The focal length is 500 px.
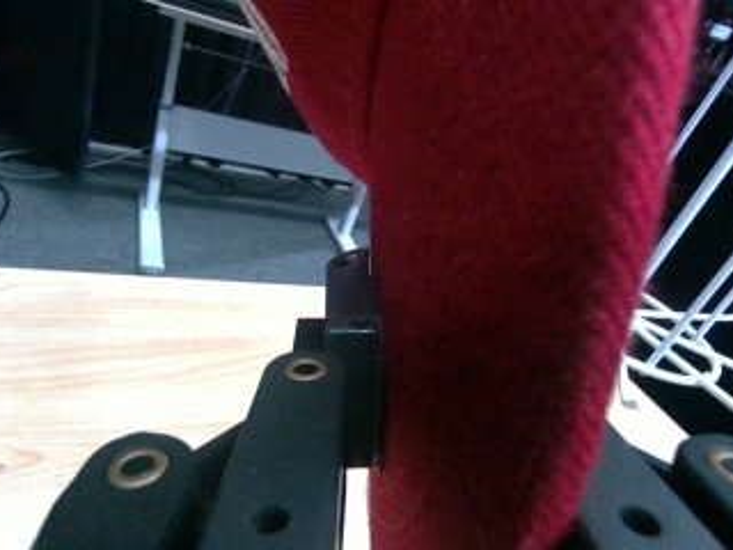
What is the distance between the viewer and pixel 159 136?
1455 millimetres

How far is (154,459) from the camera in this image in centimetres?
6.0

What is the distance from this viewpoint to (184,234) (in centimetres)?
160.2

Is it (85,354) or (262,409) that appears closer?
(262,409)

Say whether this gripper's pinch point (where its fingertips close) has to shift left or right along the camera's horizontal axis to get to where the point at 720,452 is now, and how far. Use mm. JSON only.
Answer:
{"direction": "right", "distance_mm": 40}

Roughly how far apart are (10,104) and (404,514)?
191.2 centimetres

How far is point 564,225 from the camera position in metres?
0.049

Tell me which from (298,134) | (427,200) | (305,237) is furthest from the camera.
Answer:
(305,237)

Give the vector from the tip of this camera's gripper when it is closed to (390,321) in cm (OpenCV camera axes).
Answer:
(0.0, 0.1, -3.0)

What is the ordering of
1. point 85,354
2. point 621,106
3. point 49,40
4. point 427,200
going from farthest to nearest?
point 49,40 > point 85,354 > point 427,200 > point 621,106

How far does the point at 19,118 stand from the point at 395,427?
6.116 ft

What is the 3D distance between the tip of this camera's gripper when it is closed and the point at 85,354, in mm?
333

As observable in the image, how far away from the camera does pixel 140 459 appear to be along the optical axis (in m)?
0.059

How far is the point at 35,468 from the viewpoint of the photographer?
0.279m

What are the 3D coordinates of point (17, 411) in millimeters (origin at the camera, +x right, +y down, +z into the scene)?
(-224, 88, 302)

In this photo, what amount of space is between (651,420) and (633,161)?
0.648m

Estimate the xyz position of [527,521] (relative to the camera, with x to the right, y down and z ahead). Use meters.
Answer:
(0.018, 0.028, 0.057)

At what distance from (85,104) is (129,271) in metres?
0.471

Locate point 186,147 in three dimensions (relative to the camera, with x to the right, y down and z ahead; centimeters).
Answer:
(-58.5, -41.3, 157.5)

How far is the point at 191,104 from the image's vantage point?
168.0 cm

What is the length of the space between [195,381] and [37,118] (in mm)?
1482

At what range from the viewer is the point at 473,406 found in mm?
62

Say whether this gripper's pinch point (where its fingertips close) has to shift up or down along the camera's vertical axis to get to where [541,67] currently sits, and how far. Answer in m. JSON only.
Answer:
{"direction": "up", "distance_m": 0.026}

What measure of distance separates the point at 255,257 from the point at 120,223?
1.440 feet

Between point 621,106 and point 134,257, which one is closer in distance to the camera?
point 621,106

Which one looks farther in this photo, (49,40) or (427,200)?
(49,40)

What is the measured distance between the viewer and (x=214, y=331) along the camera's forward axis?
43.4 cm
